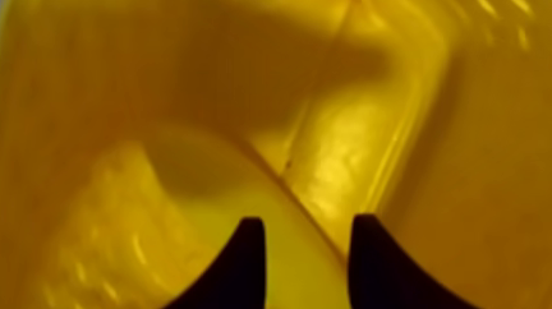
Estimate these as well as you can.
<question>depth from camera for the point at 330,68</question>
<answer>About 21.7 centimetres.</answer>
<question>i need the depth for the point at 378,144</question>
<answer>About 22.2 centimetres.</answer>
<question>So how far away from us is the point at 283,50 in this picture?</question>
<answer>21.9 centimetres or so.</answer>
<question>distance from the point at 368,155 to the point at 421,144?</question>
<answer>I get 2.5 centimetres.</answer>
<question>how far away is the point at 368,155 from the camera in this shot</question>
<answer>22.4 centimetres, roughly.</answer>
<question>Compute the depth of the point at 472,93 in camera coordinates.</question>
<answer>Around 20.4 centimetres.</answer>
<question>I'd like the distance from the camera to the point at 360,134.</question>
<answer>22.2 centimetres.</answer>
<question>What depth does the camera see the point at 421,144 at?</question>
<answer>About 22.0 centimetres.</answer>
